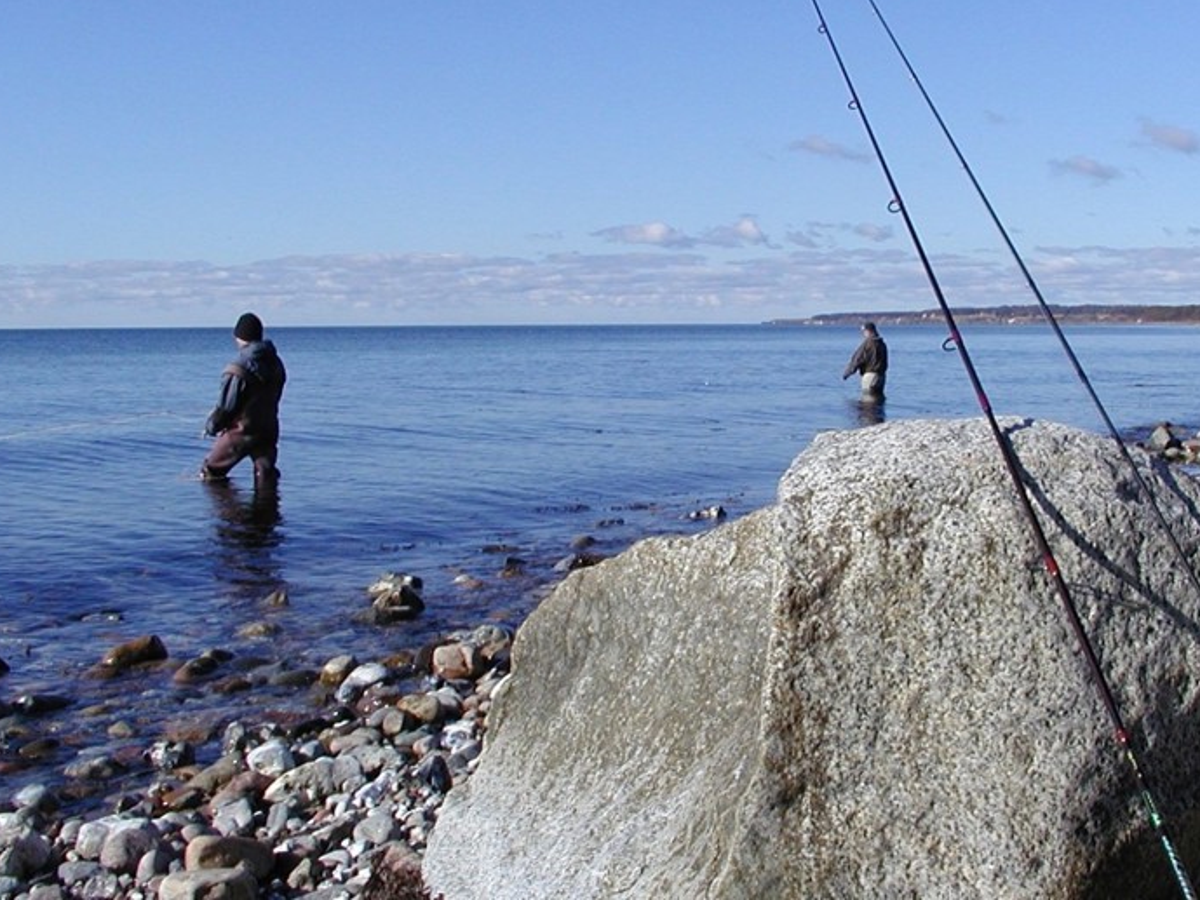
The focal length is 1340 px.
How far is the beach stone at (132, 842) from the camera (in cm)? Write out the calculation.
Endpoints: (101, 844), (157, 844)
True span ≈ 31.3 cm
Apparent span = 157 - 101 = 56 px
Distance = focal length · true span / apparent span = 1340 · 31.3 / 56 = 749.0 cm
